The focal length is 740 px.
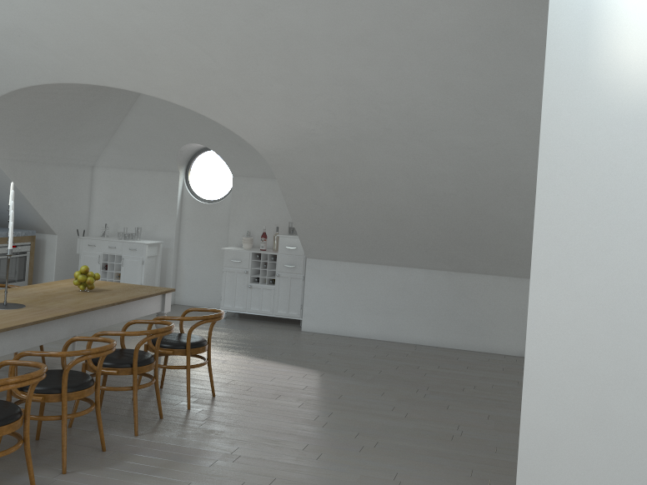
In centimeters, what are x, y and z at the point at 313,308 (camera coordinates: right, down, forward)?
(-13, 82, 927)

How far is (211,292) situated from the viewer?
10573mm

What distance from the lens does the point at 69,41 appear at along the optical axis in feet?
22.5

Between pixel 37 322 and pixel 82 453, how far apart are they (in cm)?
88

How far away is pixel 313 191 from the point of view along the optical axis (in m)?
8.00

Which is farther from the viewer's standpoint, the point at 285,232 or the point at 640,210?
the point at 285,232

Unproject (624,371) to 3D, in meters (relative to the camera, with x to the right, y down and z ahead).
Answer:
(1.42, 0.61, 3.48)

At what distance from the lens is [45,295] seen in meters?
5.91

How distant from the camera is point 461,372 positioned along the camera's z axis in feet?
24.9

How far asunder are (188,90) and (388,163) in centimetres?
207

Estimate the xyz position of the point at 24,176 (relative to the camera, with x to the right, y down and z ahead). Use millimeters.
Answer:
(-3762, -843, 9489)

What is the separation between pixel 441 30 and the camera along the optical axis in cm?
572

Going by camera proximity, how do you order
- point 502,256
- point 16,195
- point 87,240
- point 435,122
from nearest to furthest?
point 435,122 → point 502,256 → point 16,195 → point 87,240

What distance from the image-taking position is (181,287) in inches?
421

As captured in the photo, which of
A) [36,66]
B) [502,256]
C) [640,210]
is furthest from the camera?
[502,256]

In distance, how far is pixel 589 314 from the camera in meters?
3.51

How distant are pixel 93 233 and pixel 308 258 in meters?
3.56

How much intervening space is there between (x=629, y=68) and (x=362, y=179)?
14.3 ft

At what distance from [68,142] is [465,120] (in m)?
5.63

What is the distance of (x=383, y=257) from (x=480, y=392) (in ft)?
7.97

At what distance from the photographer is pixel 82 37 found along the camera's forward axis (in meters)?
6.78

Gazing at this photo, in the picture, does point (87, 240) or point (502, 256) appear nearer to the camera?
point (502, 256)

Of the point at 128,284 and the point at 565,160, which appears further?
the point at 128,284
